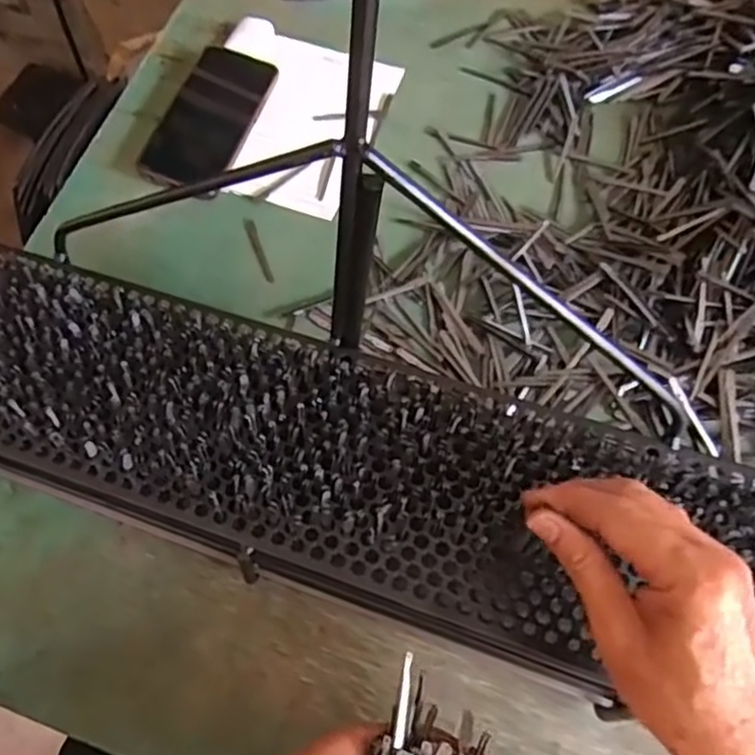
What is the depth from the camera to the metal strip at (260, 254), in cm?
57.0
